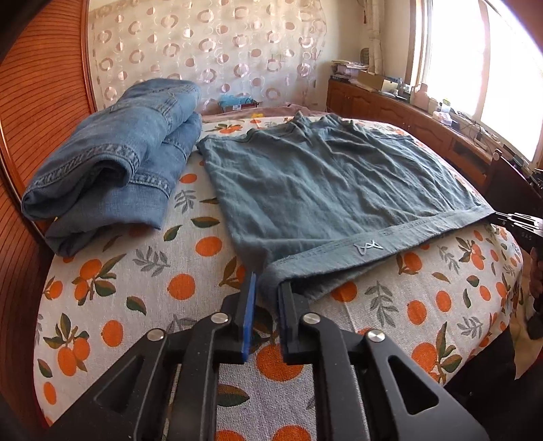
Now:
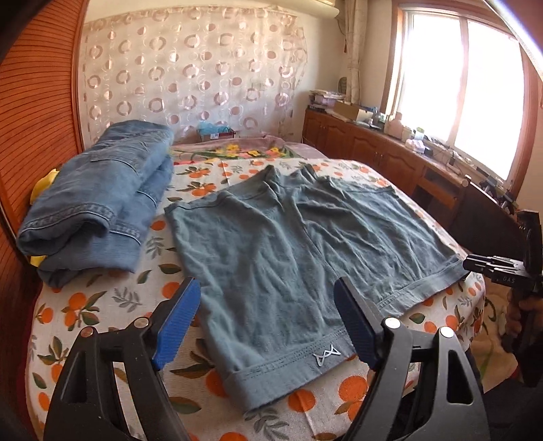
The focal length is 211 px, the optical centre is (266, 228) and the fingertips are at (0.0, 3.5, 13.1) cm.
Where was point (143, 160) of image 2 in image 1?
[170, 106]
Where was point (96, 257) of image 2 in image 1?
[114, 211]
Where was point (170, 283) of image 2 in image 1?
[206, 238]
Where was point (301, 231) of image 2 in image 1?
[330, 160]
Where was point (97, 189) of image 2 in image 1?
[116, 131]
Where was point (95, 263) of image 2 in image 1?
[112, 218]
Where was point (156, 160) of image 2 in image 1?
[184, 110]
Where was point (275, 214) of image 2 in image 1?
[304, 147]
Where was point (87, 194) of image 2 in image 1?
[104, 137]
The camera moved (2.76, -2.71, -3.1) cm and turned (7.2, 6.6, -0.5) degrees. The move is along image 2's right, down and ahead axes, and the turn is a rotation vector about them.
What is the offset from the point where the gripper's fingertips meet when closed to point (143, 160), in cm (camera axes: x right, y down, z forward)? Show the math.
Same point in image 1: (170, 106)
Lens distortion: too large to triangulate
Depth ≈ 21.8 cm
Right of the camera ≈ -15.2 cm
Down from the camera ≈ -8.4 cm
From the fingertips = (right, down, depth) - fingertips = (-15.2, -8.4, 21.8) - (0.0, 3.5, 13.1) = (-15.2, -11.9, 8.7) cm
Would closing now pinch that exact spot? no
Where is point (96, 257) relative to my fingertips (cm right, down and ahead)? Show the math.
Same point in image 1: (114, 211)
Lens distortion: too large to triangulate
Depth ≈ 15.4 cm
Right of the camera ≈ -16.5 cm
Down from the camera ≈ 2.9 cm
From the fingertips = (right, down, depth) - fingertips = (-16.5, 2.9, 15.4) - (0.0, 3.5, 13.1) = (-16.5, -0.6, 2.3) cm
Would closing now pinch that exact spot? no
